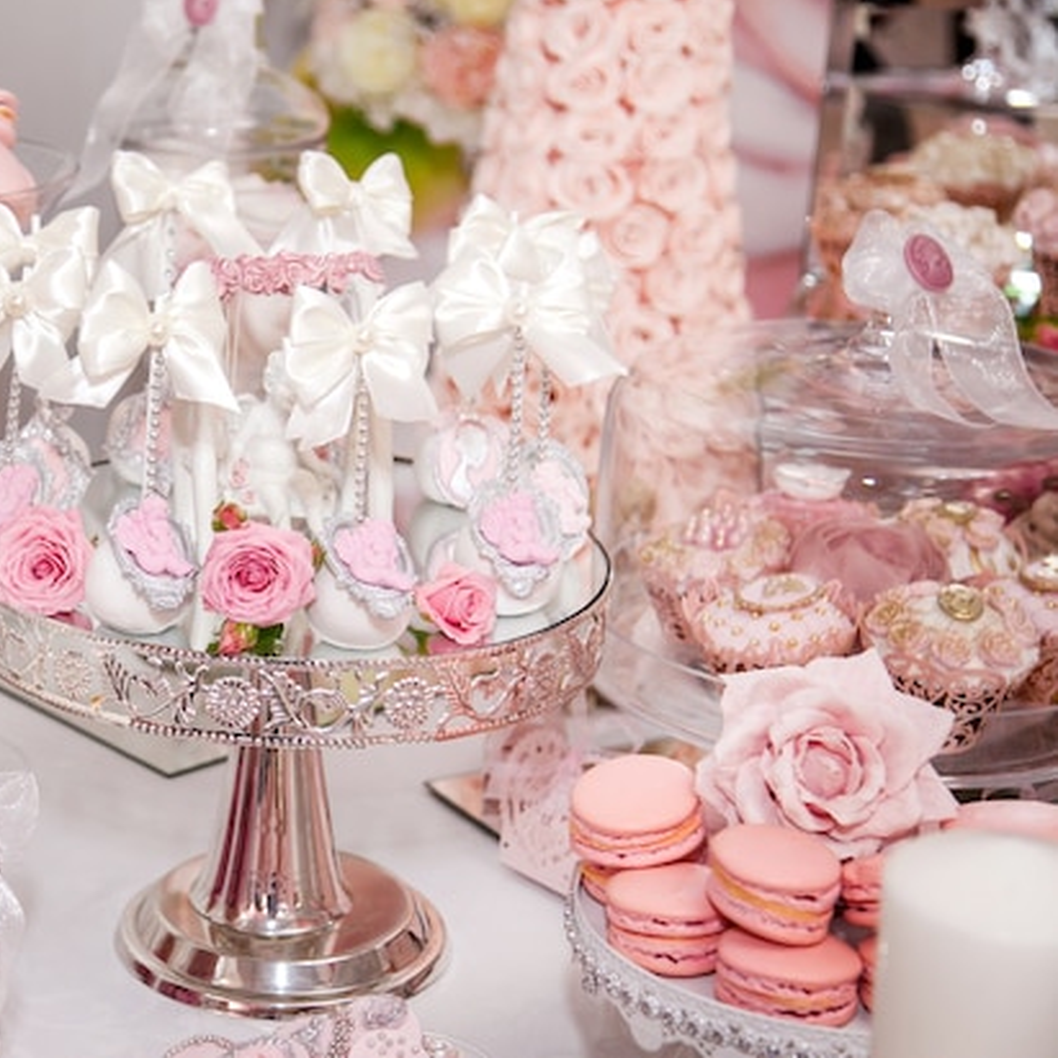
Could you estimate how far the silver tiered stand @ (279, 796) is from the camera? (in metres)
~1.34 m
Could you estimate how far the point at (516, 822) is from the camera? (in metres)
~1.43 m
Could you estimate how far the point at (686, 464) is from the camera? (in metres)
~1.54 m
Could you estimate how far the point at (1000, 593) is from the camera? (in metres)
~1.39 m
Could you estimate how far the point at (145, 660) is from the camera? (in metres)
~1.25 m
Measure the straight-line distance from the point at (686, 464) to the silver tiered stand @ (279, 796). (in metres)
~0.31 m
